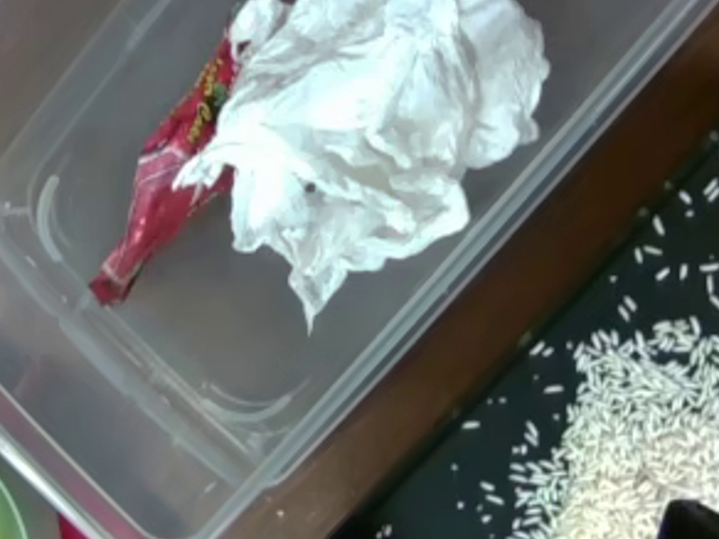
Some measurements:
Q1. How far away from the viewer does point (18,500) sit, in inches? No need to be exact.
A1. 12 in

Q2. Let me know the depth of point (690,353). Answer in inches. No need to be exact.
A2. 12 in

Q3. Report the depth value at point (306,331). Answer in inches. No need to be exact.
A3. 13 in

Q4. Tell me the distance between the camera and point (651,350). Answer in inches. No need to be exact.
A4. 12 in

Q5. In this photo, does point (301,222) lie less than 28 in from the point the shot was taken from? Return a boolean.
A5. true

